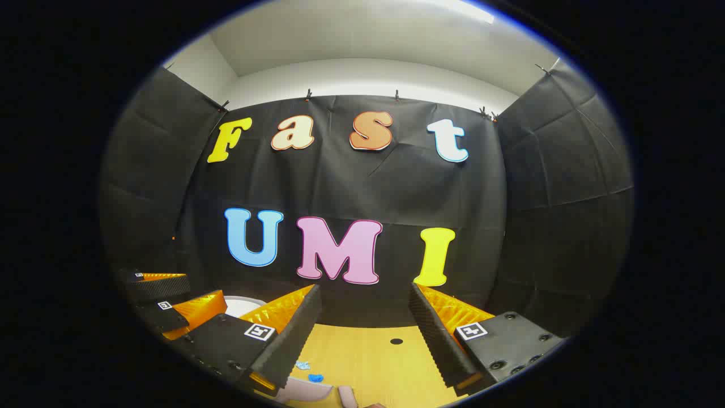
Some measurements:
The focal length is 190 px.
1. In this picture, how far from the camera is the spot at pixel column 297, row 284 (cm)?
76.5 centimetres, roughly.
